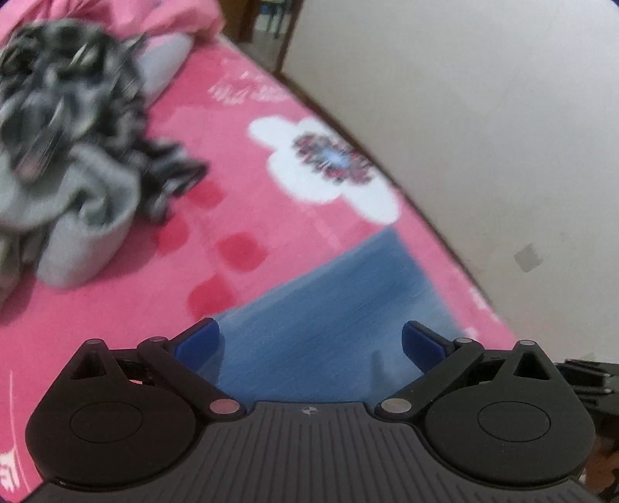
Is the white wall at (484, 116) more distant from the camera than 0.4 m?
Answer: Yes
In three-dimensional space, how far apart are the pink flowered bedcover at (248, 186) and the white wall at (484, 116)? I need it in metres. Answer in a sentence.
Answer: Measured point to point, the pink flowered bedcover at (248, 186) and the white wall at (484, 116) are 0.82 m apart.
depth from camera for the pink flowered bedcover at (248, 186)
I need it in metres. Answer in a sentence.
Answer: The distance from the camera to the pink flowered bedcover at (248, 186) is 0.33 m.
How far are pixel (480, 127) and pixel (344, 275) from each other? I need it in metres. Answer in a sentence.
Answer: Pixel (344, 275) lies at a distance from pixel (480, 127) of about 0.85 m.
